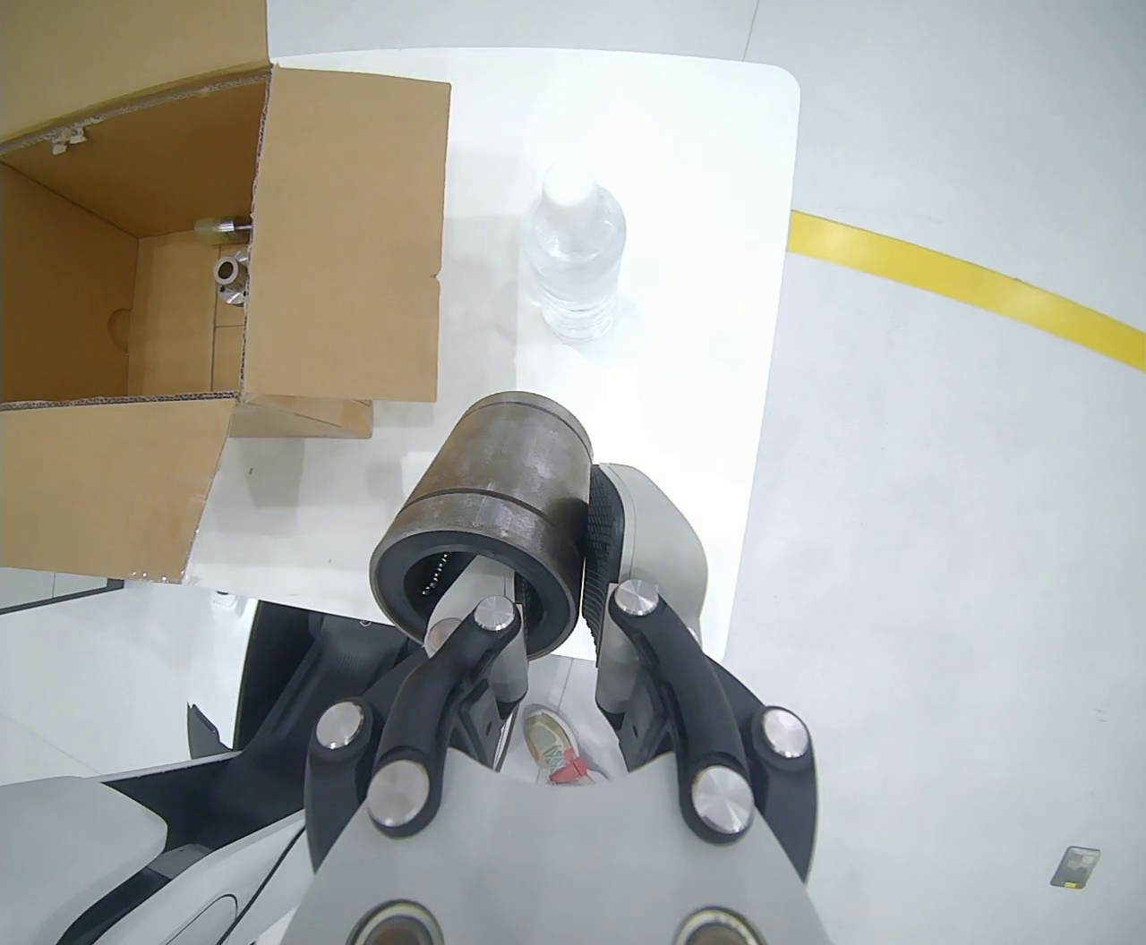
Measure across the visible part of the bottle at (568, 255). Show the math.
Actual size ≈ 6.6 cm
Opposite edges: (523, 249), (620, 262)
Apparent size = sqrt((620 - 523)^2 + (262 - 249)^2) = 98 px
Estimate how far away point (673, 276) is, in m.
0.41
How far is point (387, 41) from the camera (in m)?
1.15
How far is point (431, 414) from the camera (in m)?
0.43
